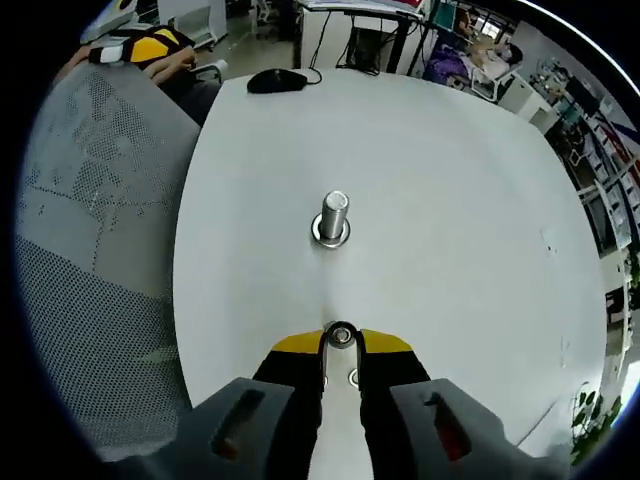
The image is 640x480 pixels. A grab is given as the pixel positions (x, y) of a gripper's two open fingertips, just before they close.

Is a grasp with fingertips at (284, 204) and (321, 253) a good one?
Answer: No

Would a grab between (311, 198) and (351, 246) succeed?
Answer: Yes

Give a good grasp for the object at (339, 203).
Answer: [[308, 216], [356, 225]]

